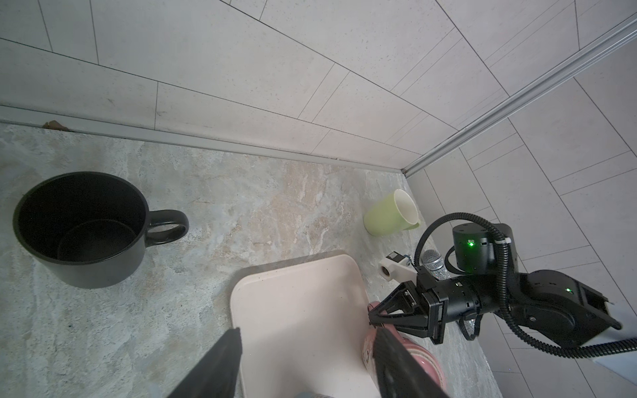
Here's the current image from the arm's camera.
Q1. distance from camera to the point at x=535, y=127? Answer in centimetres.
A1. 58.4 cm

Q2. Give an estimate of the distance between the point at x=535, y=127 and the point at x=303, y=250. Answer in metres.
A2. 0.687 m

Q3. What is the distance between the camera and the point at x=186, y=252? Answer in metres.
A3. 0.301 m

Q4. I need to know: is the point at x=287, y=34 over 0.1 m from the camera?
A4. yes

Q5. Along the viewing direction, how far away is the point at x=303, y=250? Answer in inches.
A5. 16.3 in

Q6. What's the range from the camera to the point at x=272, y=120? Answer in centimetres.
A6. 43.3 cm

